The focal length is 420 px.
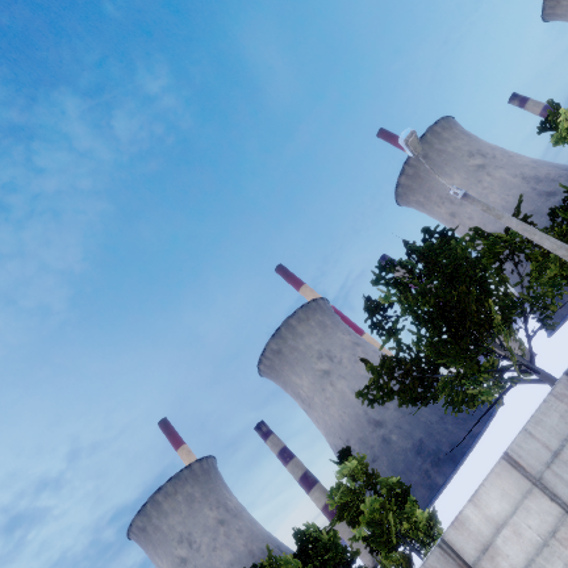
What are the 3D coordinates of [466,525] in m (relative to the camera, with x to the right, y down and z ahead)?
(5.05, 6.44, 12.07)

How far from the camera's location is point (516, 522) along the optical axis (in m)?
11.6

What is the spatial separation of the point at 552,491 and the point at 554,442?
3.86 feet

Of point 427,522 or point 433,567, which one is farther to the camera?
point 427,522

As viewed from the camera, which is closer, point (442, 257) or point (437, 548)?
point (437, 548)

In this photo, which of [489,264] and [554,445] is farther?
[489,264]

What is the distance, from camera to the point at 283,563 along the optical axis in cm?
1991

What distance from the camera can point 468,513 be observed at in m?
12.1

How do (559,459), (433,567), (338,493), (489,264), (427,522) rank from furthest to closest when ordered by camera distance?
(338,493) → (427,522) → (489,264) → (433,567) → (559,459)

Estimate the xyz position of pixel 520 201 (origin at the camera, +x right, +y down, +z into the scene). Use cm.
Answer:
(856, -300, 1435)

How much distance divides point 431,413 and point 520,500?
75.0m

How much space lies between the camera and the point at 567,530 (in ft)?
36.3

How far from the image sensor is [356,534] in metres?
18.7

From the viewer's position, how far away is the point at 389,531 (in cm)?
1741

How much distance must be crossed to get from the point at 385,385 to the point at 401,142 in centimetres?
1030

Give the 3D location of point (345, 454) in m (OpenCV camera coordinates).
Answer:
(2.81, 7.21, 19.21)

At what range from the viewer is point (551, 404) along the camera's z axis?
11.5 meters

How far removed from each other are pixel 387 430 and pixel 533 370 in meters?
72.4

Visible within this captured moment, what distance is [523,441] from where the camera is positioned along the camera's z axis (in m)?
11.7

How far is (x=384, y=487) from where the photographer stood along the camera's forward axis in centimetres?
1834

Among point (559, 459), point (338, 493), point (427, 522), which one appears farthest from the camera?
point (338, 493)

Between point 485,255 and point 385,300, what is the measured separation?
4.05 m

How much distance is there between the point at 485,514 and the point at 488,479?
878mm
